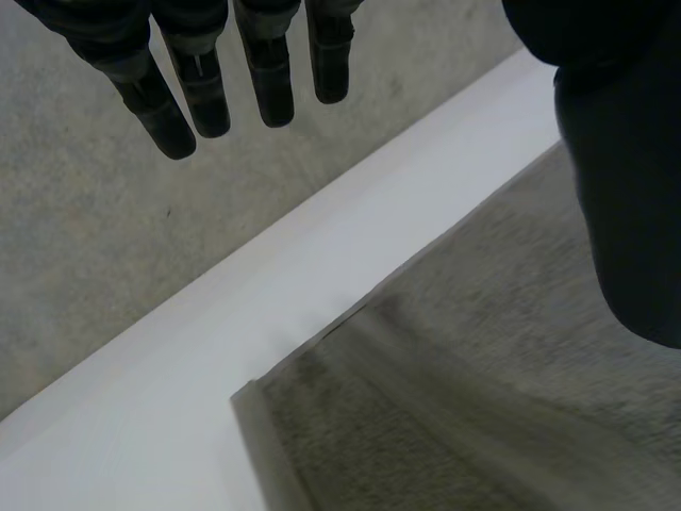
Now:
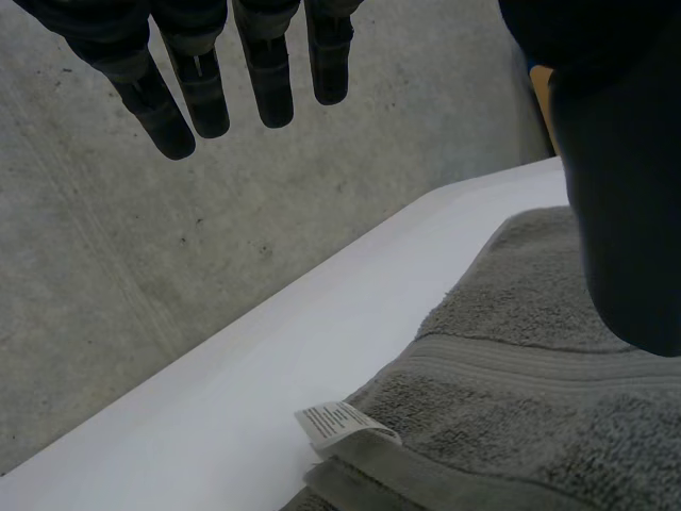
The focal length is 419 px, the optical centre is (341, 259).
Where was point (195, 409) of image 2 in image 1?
[357, 218]
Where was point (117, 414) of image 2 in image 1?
[280, 231]
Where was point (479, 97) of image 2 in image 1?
out of view
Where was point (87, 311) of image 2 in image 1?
[244, 141]
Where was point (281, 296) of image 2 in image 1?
[413, 131]
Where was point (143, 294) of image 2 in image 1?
[288, 127]
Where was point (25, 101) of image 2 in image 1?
out of view
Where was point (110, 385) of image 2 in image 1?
[267, 210]
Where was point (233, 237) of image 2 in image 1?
[365, 70]
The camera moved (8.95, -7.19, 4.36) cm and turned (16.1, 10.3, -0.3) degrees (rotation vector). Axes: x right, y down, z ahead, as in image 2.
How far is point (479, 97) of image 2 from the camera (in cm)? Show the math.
Same point in image 1: out of view, so can't triangulate
Estimated depth: about 109.7 cm
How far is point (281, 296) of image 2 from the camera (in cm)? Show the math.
Same point in image 1: (413, 131)
Lens distortion: small
Corrected for the turn = (413, 131) rotated by (-16.1, -10.3, 0.3) degrees = (335, 254)
Disparity in x = 335 - 281 = 54 px
Pixels from centre = 335 - 341 = -6 px
Depth = (focal length * move right - pixels from centre * move ahead) / disparity = (419 * 8.95 - (-6) * 4.36) / 54 = (3750.05 - (-26.16)) / 54 = 3776.21 / 54 = 69.9 cm
